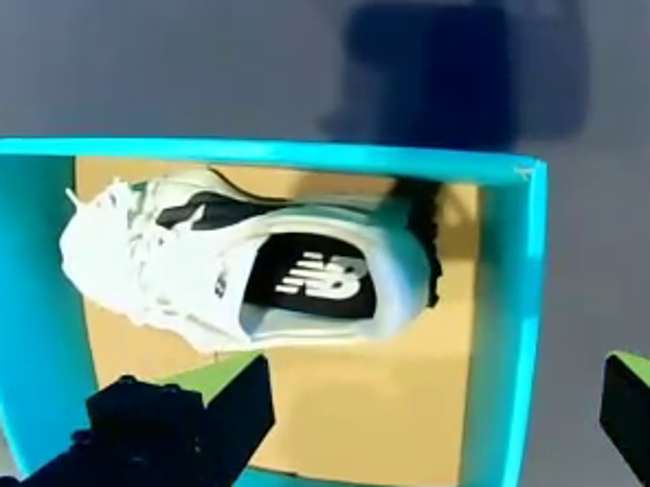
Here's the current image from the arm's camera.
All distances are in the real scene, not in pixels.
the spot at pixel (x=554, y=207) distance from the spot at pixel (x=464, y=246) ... 76 mm
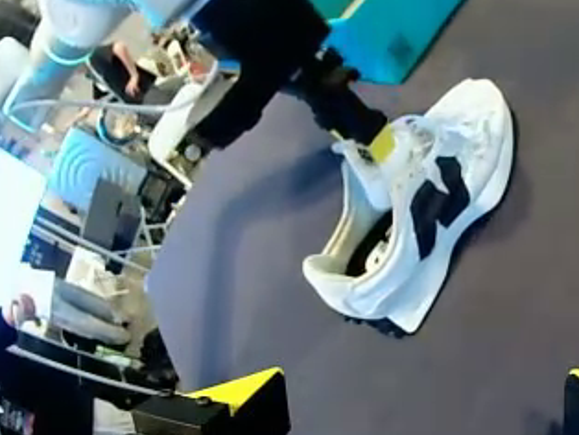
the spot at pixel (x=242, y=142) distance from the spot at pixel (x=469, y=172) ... 645 mm
